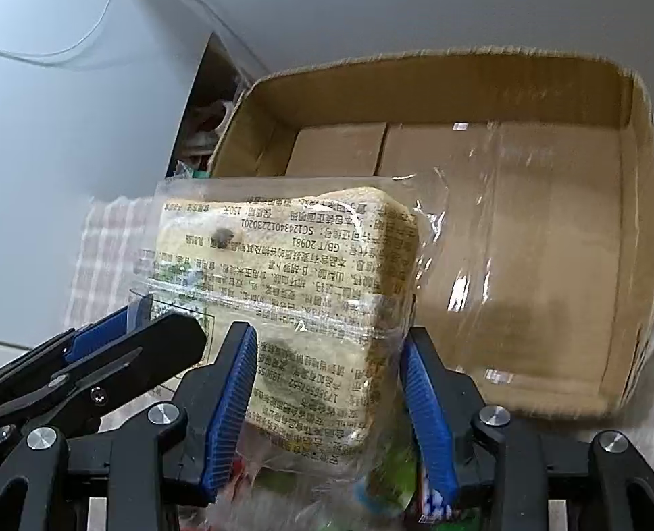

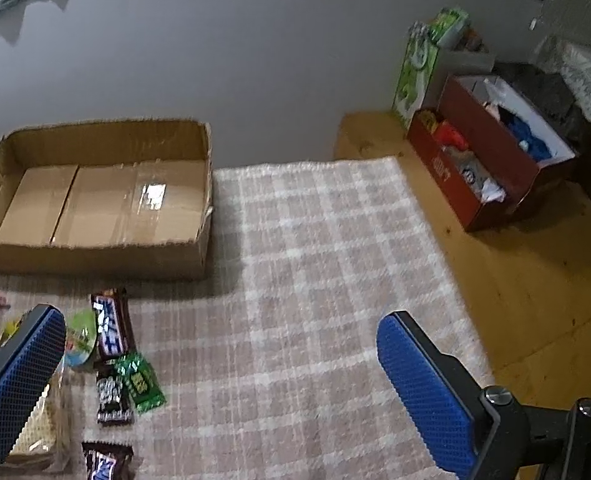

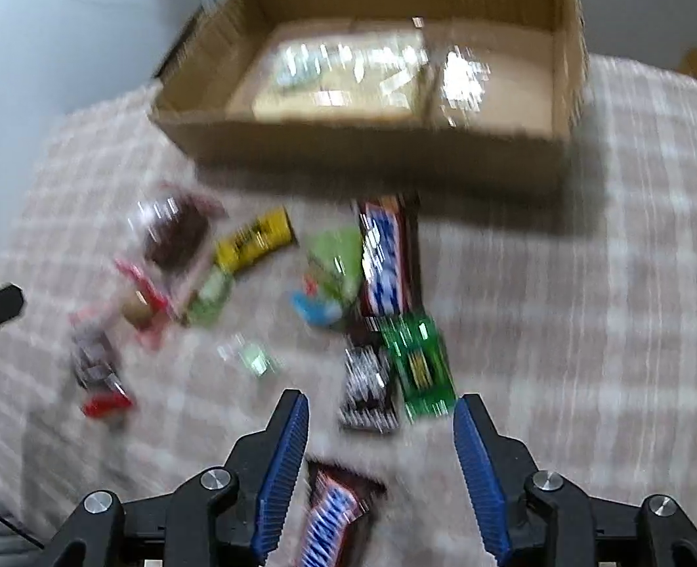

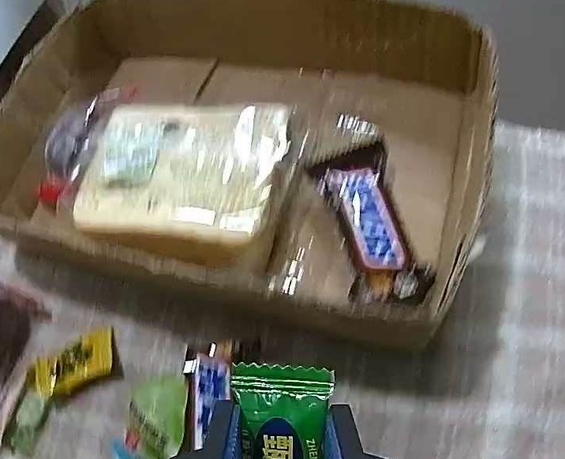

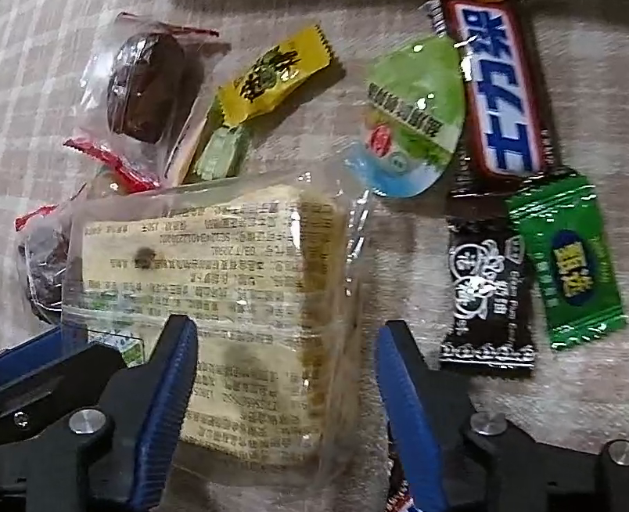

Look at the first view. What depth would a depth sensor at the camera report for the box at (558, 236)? 0.205 metres.
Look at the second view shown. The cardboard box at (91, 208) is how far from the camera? 0.374 metres.
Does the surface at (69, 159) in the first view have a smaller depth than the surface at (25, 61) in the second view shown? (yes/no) Yes.
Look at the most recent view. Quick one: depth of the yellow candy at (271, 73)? 0.170 metres.
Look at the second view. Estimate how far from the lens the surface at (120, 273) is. 0.319 metres.
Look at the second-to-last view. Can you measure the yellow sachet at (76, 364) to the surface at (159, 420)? 0.063 metres.
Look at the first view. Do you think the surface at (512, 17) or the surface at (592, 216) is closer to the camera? The surface at (592, 216).
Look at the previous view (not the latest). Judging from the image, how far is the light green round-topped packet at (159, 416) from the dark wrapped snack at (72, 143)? 0.155 metres.
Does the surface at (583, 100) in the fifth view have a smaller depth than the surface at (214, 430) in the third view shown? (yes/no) Yes.
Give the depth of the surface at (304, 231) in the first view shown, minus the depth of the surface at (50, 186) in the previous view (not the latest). -0.140 metres.
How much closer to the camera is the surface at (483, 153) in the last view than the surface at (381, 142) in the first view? 0.149 metres.
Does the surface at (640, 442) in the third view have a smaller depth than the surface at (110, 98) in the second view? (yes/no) Yes.
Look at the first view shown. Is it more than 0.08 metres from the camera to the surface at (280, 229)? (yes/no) Yes.
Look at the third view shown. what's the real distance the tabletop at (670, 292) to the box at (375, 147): 0.176 metres.
